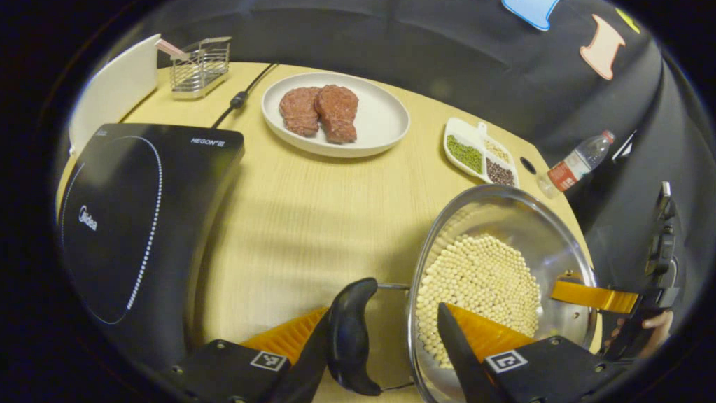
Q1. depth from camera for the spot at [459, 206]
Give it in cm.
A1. Approximately 16.2 centimetres.

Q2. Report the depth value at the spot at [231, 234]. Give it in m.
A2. Approximately 0.170 metres.

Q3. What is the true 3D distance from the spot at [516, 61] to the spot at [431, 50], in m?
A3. Approximately 0.235 metres.

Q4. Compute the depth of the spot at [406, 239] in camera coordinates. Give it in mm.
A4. Approximately 214 millimetres.

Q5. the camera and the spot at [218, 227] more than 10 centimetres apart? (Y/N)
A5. Y.

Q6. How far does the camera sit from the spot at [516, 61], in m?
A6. Approximately 0.349 metres.

